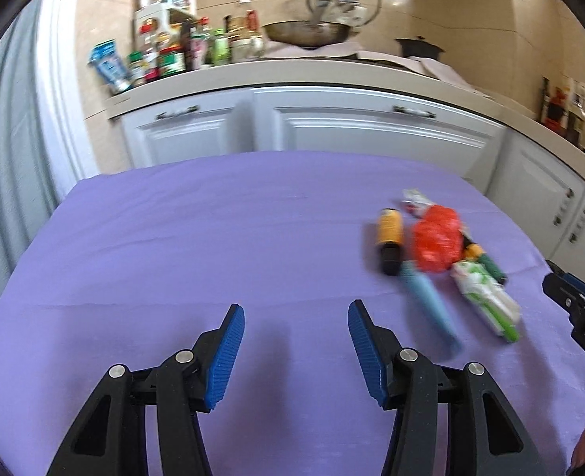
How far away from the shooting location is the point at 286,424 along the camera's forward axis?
0.106m

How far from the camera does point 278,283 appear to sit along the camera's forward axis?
18.6 cm

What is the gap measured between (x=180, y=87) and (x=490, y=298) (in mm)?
684

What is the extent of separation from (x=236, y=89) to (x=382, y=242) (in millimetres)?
510

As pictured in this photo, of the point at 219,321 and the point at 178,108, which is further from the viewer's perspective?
the point at 178,108

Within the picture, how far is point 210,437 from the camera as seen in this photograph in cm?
9.7

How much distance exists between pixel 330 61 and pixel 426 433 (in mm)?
618

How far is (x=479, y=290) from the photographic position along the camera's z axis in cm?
14.5

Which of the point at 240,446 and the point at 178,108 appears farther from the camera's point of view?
the point at 178,108

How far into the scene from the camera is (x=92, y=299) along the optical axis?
0.543 ft

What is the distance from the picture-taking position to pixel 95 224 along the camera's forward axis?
0.257 metres

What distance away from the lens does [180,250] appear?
215 millimetres

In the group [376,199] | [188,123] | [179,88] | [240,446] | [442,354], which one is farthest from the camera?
[188,123]

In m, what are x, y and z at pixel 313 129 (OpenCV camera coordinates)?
(0.050, -0.258, 0.533)

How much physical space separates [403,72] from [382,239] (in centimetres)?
52.6

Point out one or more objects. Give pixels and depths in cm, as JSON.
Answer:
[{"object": "crumpled red bag", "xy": [436, 238], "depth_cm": 16.5}, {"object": "white panelled kitchen cabinets", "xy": [371, 122], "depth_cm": 52.2}, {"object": "purple tablecloth", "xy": [214, 240], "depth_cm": 22.5}]

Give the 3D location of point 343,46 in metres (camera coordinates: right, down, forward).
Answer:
(0.141, -0.546, 0.519)

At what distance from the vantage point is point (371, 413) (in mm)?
108
